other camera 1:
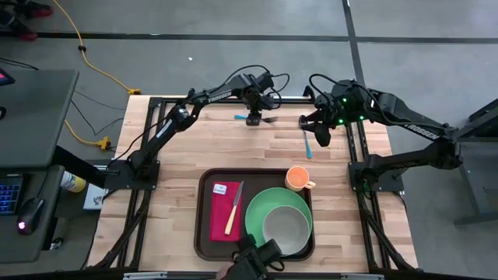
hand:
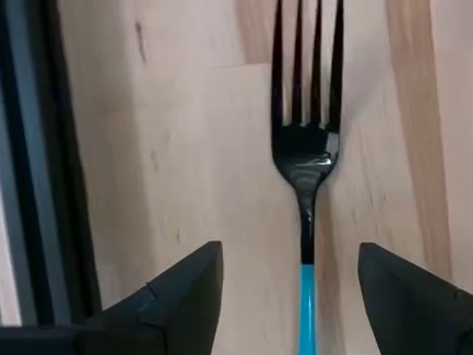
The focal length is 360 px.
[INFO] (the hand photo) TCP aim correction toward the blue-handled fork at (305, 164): right by 0 inches, then up by 1 inch
